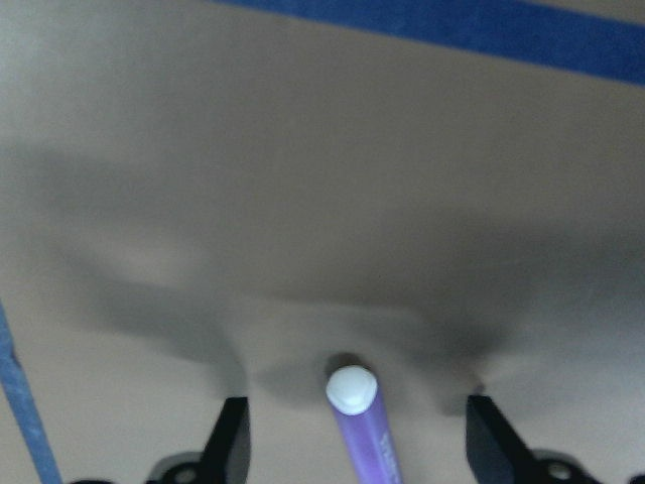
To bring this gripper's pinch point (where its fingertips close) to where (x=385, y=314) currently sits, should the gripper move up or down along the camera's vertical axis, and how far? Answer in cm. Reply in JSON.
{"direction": "up", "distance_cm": 3.8}

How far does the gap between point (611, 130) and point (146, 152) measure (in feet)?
0.327

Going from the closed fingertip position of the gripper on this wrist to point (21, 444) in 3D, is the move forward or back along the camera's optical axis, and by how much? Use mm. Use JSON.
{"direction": "forward", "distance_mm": 24}

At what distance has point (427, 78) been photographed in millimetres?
92

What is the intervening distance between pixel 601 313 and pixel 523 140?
5.7cm

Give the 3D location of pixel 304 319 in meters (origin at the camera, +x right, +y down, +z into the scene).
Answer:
(-0.006, 0.022, 0.133)

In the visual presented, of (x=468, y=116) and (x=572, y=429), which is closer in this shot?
(x=468, y=116)

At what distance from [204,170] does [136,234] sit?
28 mm

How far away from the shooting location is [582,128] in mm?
95

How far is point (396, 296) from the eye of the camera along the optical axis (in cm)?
12.5

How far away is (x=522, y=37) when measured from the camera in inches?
3.40

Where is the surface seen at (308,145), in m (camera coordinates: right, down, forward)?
(-0.004, -0.021, 0.102)

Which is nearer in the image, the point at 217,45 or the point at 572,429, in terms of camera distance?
the point at 217,45

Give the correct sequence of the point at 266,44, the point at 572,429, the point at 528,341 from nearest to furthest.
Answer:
the point at 266,44
the point at 528,341
the point at 572,429

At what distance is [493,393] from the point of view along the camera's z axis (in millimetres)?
145

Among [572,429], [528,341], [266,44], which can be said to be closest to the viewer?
[266,44]

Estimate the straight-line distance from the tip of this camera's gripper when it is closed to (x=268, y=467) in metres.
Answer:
0.050

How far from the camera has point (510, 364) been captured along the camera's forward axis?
0.137 metres

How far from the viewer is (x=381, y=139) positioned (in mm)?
100

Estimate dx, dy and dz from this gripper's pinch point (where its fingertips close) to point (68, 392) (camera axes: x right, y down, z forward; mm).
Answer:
(-102, -6, 2)

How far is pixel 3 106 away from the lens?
102mm

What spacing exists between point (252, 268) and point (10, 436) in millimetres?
139

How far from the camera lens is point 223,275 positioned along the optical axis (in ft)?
0.412

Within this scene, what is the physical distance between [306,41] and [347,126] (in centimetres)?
1.9

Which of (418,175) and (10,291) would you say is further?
(10,291)

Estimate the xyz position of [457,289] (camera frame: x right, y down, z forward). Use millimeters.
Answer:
(34, 13, 122)

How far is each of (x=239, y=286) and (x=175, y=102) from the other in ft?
0.169
